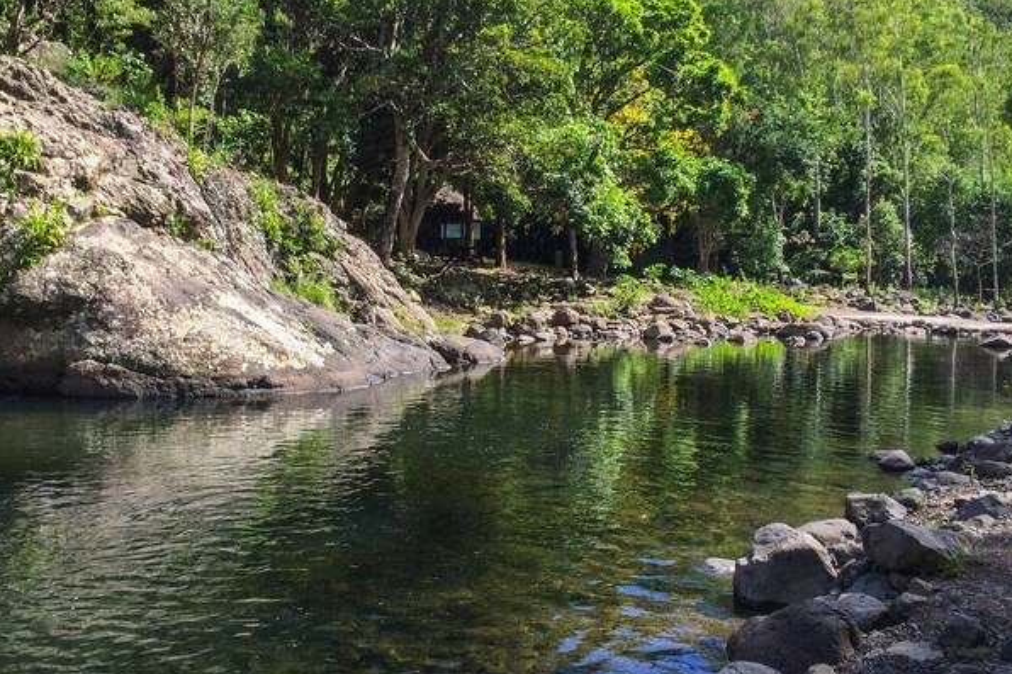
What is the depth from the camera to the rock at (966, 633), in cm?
725.4
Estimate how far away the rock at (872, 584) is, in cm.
891.4
